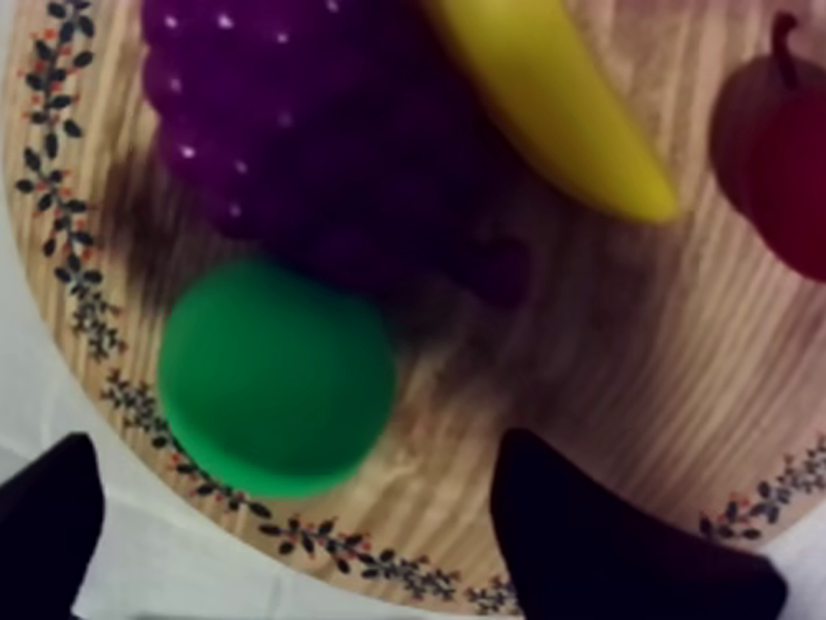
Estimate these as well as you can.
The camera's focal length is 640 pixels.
### Sweeping across the picture rightward, which of the small red fruit near (x=798, y=155) or the smooth green plastic pear gets touched last?
the small red fruit

### Using pixel coordinates with the origin at the top-left corner, does the glossy yellow banana have a smaller x value than the smooth green plastic pear?
no

### Would light from a torch held at the small red fruit near (x=798, y=155) have to travel right or left across the picture to reach the glossy yellow banana?
left

